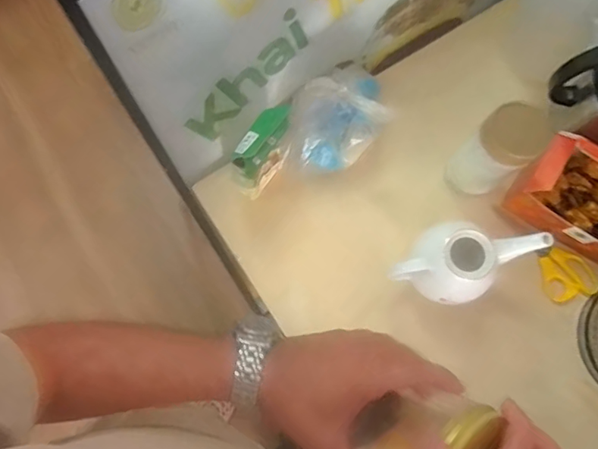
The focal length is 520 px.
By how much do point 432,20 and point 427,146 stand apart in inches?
7.19

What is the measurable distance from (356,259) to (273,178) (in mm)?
152

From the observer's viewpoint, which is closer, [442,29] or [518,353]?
[518,353]

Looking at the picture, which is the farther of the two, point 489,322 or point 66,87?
point 66,87

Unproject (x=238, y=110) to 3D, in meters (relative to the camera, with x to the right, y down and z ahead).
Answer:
(-0.077, -0.145, 0.651)

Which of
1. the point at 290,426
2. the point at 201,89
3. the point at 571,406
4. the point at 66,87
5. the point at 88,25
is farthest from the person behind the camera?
the point at 66,87

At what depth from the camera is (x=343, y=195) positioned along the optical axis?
0.684 m

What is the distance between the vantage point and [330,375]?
406mm

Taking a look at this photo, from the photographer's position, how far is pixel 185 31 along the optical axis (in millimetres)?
518

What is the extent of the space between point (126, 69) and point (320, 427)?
15.19 inches

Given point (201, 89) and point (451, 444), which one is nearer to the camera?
point (451, 444)

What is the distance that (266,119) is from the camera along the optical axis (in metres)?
0.585

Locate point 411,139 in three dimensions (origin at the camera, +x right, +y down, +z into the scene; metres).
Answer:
(0.156, -0.119, 0.735)

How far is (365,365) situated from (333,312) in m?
0.250

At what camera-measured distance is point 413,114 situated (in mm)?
745

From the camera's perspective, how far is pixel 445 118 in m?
0.743

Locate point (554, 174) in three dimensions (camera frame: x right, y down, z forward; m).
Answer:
(0.301, -0.059, 0.636)

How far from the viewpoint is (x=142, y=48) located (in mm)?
505

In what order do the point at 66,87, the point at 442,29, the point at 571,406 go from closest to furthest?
the point at 571,406
the point at 442,29
the point at 66,87

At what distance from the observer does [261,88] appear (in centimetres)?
64.7

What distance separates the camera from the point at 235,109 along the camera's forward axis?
648 millimetres

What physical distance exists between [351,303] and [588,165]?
333 millimetres

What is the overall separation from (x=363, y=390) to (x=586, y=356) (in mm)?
399
